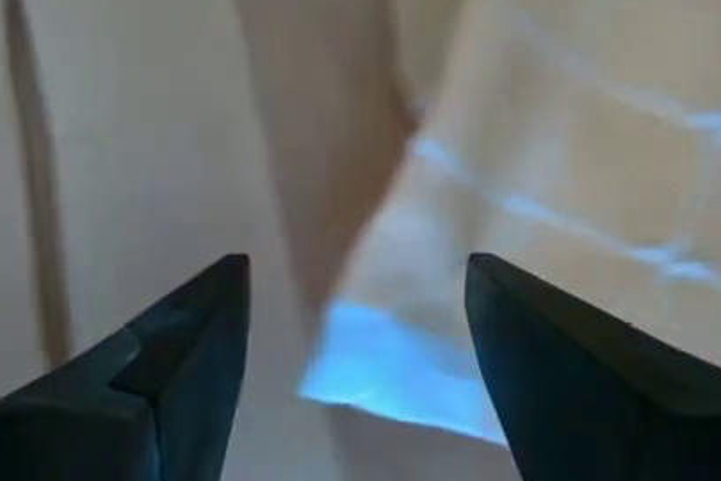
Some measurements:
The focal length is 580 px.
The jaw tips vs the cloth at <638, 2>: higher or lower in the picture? Lower.
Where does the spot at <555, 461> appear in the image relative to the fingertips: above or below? Below.
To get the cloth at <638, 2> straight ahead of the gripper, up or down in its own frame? Up.
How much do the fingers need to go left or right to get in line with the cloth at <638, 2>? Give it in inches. Right: 2.8 in.
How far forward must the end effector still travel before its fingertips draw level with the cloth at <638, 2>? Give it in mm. 53 mm.
